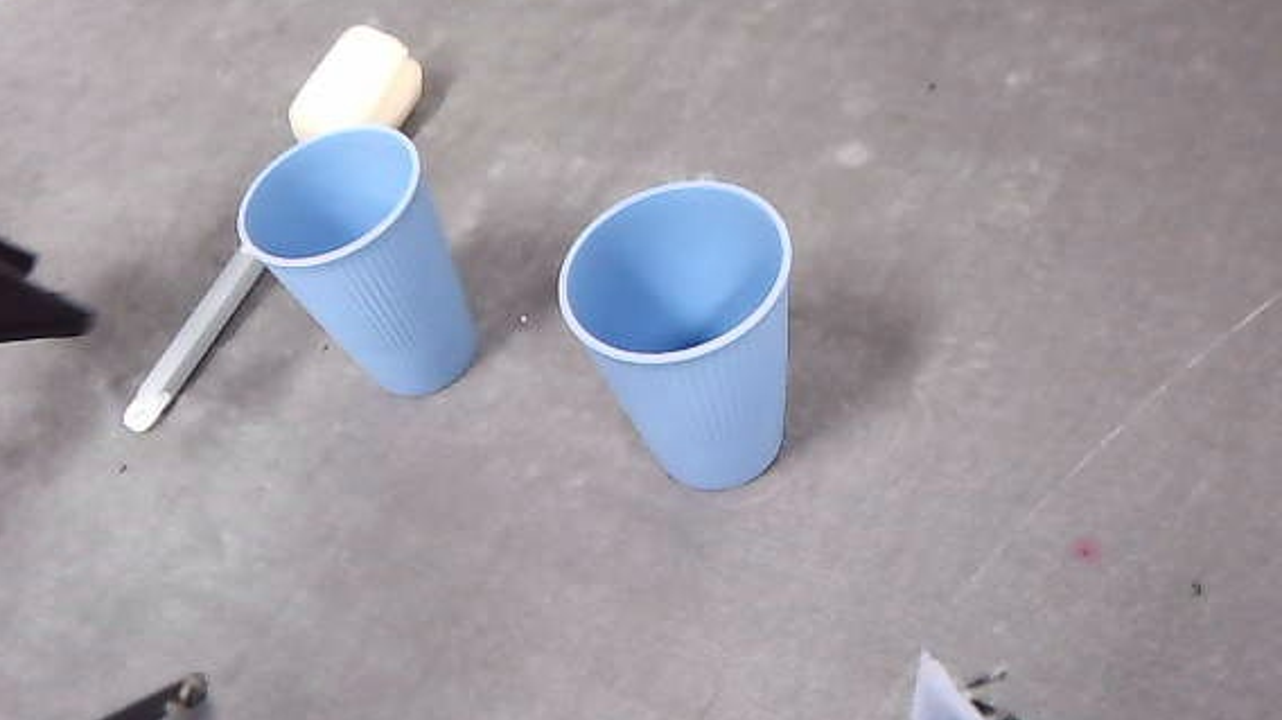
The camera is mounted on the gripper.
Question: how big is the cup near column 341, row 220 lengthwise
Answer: ~4.6 inches.

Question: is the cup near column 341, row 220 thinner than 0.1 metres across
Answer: Yes.

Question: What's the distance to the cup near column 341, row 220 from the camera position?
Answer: ~18.5 inches.

